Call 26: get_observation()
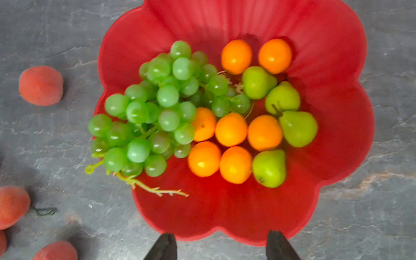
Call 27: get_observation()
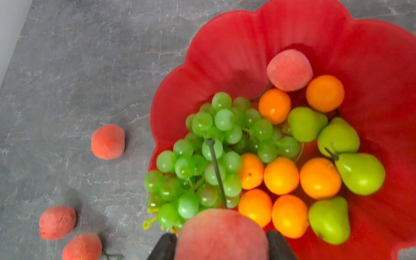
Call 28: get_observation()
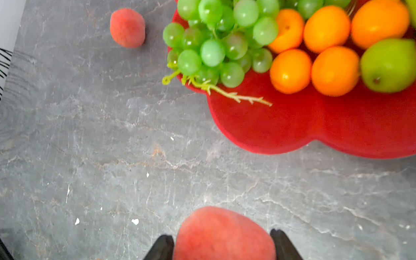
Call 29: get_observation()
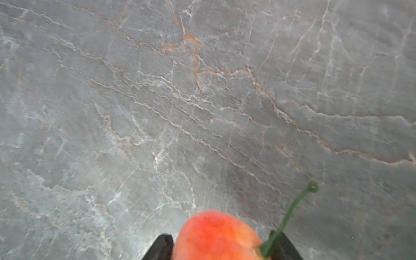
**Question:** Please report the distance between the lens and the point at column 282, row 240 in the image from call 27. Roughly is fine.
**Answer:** approximately 9 centimetres

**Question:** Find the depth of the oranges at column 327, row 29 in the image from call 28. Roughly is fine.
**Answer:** approximately 15 centimetres

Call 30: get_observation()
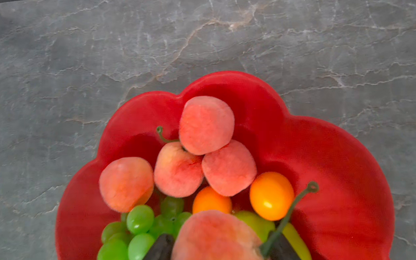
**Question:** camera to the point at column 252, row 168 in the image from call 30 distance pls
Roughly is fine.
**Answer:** approximately 17 centimetres

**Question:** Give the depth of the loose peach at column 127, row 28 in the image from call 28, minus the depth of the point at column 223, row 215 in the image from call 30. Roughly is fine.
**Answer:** 18 centimetres

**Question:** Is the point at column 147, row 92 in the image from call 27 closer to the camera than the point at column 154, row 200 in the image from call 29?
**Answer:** no

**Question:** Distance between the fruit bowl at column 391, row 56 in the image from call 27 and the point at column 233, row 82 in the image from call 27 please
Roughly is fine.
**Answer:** approximately 15 centimetres

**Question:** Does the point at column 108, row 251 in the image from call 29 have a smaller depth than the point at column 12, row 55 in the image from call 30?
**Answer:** yes

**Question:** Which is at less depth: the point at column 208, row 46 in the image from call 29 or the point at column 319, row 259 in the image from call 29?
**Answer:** the point at column 319, row 259 in the image from call 29

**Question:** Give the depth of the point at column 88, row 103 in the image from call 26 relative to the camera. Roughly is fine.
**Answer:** approximately 28 centimetres

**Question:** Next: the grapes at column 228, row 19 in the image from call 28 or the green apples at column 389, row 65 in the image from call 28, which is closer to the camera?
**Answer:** the green apples

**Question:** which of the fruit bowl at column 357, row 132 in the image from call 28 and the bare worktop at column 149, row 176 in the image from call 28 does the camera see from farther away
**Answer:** the bare worktop

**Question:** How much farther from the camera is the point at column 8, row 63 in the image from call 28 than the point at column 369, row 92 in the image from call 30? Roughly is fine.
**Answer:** 39 centimetres

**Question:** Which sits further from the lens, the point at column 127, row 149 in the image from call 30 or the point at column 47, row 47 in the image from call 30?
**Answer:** the point at column 47, row 47 in the image from call 30

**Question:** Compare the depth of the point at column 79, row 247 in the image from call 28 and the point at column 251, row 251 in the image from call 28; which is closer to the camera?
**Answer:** the point at column 251, row 251 in the image from call 28

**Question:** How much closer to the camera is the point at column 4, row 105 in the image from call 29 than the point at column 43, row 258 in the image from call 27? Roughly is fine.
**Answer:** 15 centimetres

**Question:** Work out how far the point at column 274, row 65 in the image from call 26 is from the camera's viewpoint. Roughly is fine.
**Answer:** approximately 21 centimetres

